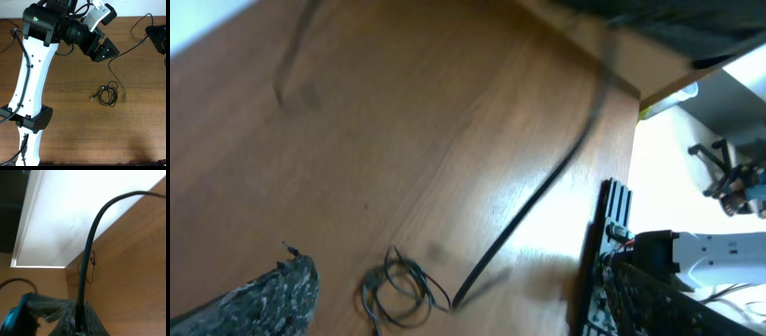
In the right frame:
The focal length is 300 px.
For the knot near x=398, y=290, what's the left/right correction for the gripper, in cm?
left by 9.8 cm
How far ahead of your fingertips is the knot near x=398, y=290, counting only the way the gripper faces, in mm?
~234 mm
